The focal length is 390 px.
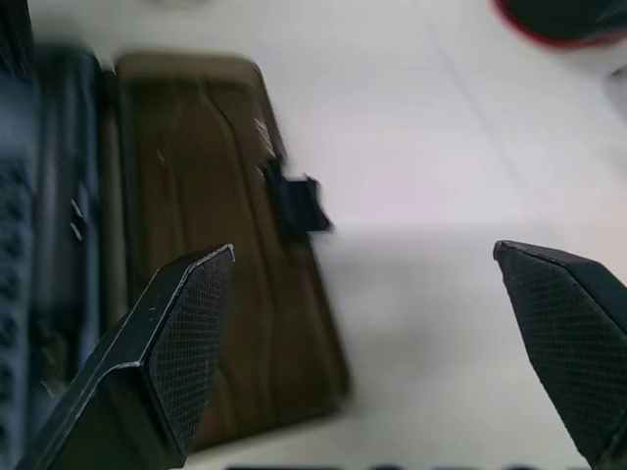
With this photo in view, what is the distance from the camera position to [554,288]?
7.7 cm

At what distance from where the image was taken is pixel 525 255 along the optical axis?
8.8 centimetres

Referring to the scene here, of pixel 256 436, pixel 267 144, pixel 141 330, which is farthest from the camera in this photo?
pixel 267 144

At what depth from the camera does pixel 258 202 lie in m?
0.200

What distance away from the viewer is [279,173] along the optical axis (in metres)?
0.210

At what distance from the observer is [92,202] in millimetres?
171

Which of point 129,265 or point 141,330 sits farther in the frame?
point 129,265

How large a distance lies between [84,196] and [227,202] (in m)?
0.064

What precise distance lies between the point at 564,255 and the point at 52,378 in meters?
0.159

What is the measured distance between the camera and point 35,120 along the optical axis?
0.182 meters

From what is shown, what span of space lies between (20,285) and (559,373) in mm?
175

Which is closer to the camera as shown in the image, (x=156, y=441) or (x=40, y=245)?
(x=156, y=441)

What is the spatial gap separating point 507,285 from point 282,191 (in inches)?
5.10

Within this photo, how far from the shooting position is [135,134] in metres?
0.201

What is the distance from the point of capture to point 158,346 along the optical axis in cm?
6.1

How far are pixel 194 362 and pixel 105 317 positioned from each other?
96 mm

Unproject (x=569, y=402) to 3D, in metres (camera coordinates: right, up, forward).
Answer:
(0.050, -0.032, 0.073)

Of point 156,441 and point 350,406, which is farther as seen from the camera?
point 350,406

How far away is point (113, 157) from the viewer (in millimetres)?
189

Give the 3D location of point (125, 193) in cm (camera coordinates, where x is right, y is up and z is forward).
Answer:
(-8.6, 1.9, 18.2)

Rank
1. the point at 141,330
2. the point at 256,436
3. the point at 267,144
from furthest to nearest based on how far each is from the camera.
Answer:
the point at 267,144
the point at 256,436
the point at 141,330

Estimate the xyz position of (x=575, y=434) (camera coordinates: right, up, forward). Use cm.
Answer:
(5.0, -3.7, 7.1)
